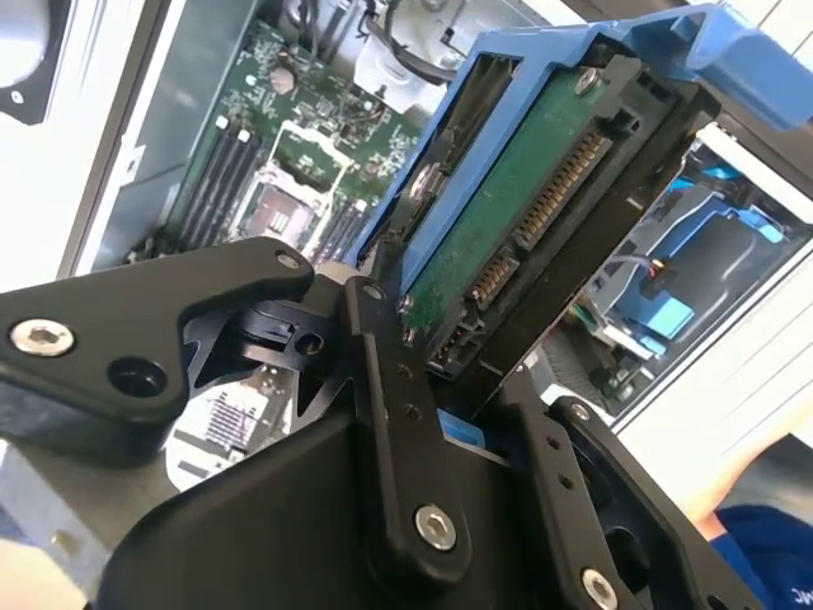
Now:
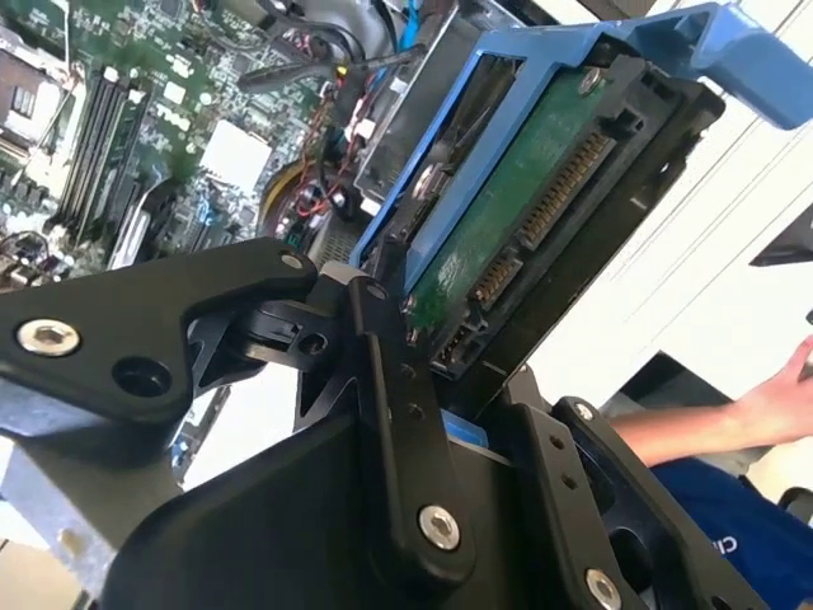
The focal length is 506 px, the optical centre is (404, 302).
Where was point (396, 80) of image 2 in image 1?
hidden
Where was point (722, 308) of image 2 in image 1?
out of view
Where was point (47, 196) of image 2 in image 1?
hidden
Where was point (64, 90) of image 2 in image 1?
[309, 210]
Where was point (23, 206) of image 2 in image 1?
hidden
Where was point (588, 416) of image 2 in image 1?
on the gripper
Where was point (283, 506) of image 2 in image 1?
on the gripper
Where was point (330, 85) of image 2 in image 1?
hidden
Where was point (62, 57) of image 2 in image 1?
[314, 186]
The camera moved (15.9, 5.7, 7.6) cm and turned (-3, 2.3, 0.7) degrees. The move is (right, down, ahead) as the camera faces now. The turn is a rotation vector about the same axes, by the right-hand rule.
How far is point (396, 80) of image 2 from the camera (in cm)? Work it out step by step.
Same point in image 1: hidden, so can't triangulate
Depth ≈ 31.1 cm
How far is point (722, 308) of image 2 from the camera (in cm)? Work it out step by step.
Same point in image 1: out of view, so can't triangulate
Depth ≈ 57.0 cm
